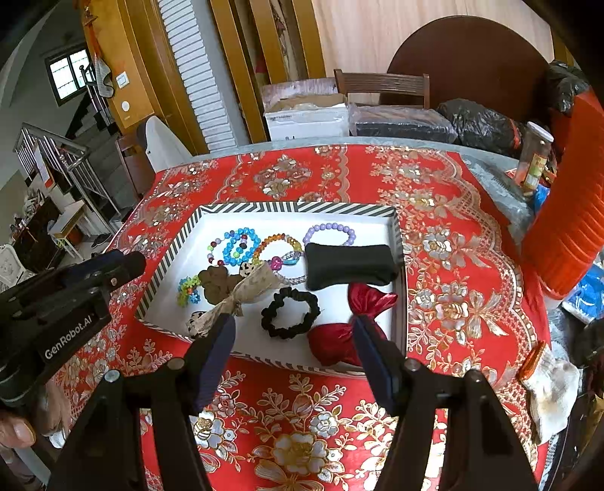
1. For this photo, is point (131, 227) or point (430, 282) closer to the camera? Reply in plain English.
Of point (131, 227) and point (430, 282), the one in front from the camera's view is point (430, 282).
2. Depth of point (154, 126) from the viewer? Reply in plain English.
Looking through the camera, point (154, 126) is about 85.4 cm away.
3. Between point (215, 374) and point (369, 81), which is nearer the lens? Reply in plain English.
Between point (369, 81) and point (215, 374), the one that comes first in depth is point (215, 374).
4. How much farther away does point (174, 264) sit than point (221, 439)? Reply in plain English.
Relative to point (221, 439), point (174, 264) is further back by 15.4 cm.
